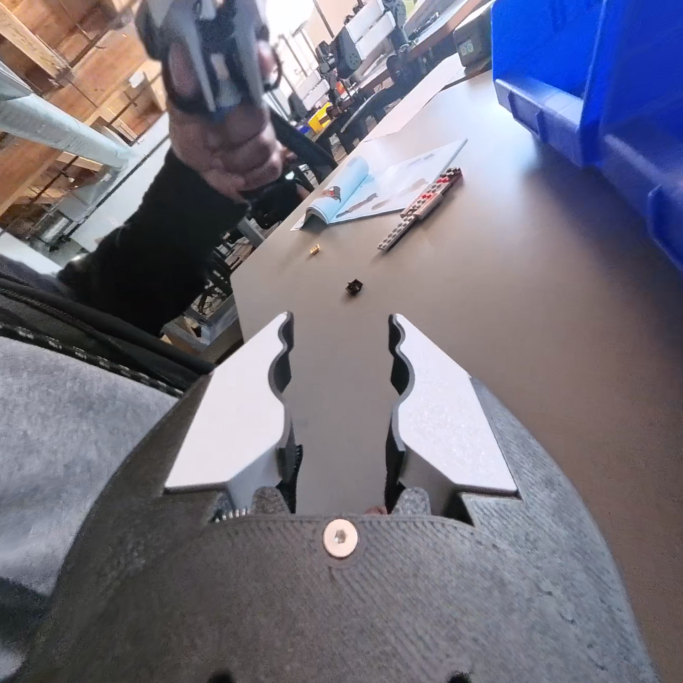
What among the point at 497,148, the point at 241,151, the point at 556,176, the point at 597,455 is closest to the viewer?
the point at 597,455

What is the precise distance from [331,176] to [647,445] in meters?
0.75

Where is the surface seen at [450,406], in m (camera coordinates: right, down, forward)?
(0.032, 0.019, 0.083)

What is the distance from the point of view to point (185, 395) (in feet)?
0.28

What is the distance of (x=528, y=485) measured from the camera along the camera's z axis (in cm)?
6.4

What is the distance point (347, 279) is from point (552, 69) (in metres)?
0.28

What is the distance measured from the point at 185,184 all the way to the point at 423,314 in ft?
0.88

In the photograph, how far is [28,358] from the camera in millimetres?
196

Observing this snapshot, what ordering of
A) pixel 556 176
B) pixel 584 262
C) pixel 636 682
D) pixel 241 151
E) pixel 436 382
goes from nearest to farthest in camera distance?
pixel 636 682, pixel 436 382, pixel 584 262, pixel 556 176, pixel 241 151

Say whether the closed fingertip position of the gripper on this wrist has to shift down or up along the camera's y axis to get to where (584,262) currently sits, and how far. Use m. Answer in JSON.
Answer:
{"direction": "up", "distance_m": 0.031}

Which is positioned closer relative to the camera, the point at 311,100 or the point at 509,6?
the point at 509,6

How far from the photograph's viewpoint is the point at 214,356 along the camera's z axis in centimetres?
197.4

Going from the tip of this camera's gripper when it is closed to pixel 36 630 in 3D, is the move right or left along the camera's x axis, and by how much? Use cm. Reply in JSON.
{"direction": "left", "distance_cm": 13.0}

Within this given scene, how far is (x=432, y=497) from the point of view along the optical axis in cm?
6.7

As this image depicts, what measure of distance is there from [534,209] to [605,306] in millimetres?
110

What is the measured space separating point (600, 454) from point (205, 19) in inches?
13.68

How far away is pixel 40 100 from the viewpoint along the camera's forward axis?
9.707 feet

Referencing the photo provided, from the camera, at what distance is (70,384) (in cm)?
20.4

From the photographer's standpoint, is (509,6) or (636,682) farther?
(509,6)

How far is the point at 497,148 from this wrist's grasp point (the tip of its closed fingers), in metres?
0.29

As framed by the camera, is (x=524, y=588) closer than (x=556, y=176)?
Yes

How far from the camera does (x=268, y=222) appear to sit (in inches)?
124.06

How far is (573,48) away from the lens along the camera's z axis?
265 mm

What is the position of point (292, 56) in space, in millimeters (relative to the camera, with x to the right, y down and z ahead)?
(-776, -4554, 4577)

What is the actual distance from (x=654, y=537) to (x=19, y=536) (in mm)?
275

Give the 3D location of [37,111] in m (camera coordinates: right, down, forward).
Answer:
(-3.035, -2.296, 2.861)

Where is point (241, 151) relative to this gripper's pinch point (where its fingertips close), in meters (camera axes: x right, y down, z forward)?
(-0.086, -0.152, 0.098)
